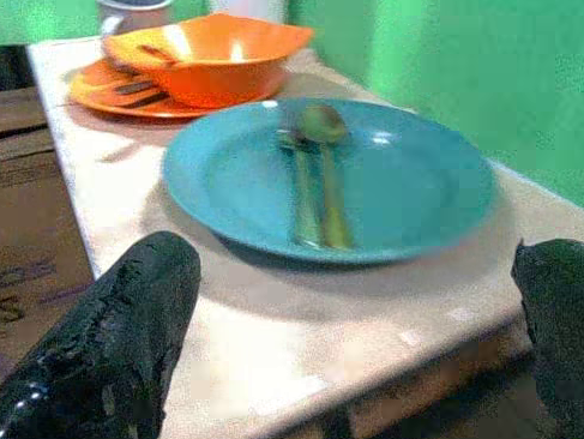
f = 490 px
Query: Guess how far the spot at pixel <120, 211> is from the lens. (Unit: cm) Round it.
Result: 32 centimetres.
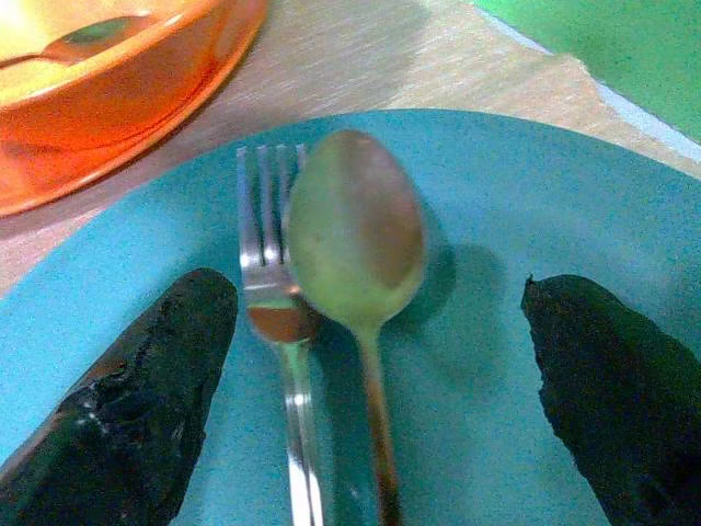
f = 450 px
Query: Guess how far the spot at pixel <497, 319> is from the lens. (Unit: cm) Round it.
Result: 11 centimetres.
